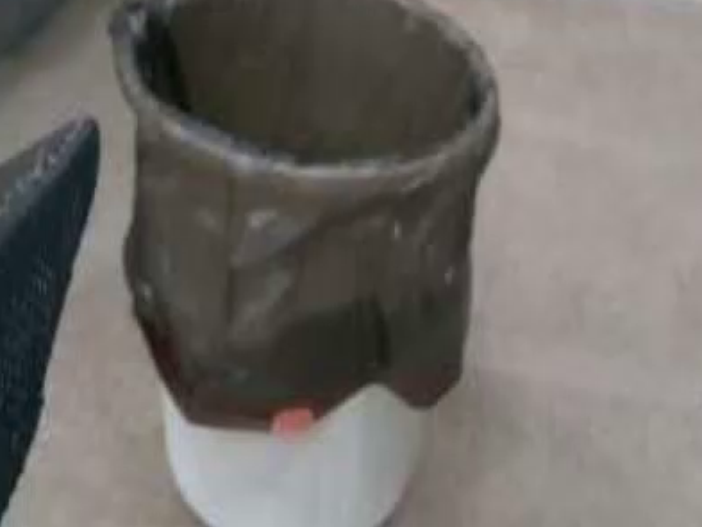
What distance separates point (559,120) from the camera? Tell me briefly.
Relative to the camera, point (559,120) sits at a depth of 110.2 cm.
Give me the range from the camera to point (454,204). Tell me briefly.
Point (454,204) appears at a camera distance of 52.0 cm.
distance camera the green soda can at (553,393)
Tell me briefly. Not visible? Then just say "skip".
skip
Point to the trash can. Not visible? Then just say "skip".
(302,250)
